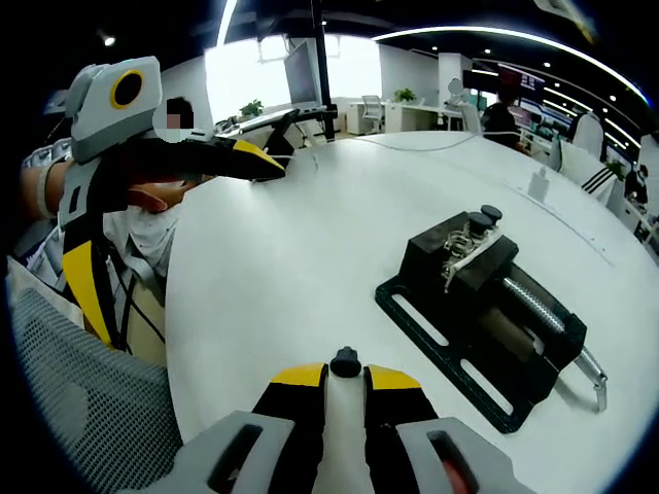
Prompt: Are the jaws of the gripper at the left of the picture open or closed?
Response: Wide open

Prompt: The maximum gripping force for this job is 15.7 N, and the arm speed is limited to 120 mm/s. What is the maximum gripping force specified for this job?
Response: The maximum gripping force specified is 15.7 N.

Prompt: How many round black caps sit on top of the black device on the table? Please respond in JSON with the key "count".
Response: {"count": 2}

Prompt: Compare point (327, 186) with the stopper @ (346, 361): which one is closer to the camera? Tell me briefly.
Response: The stopper @ (346, 361), I think.

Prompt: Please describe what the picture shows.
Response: A wide-angle view of an office shows a black vise on a white table, with yellow-tipped gripper fingers at the bottom edge and another gripper at the left.

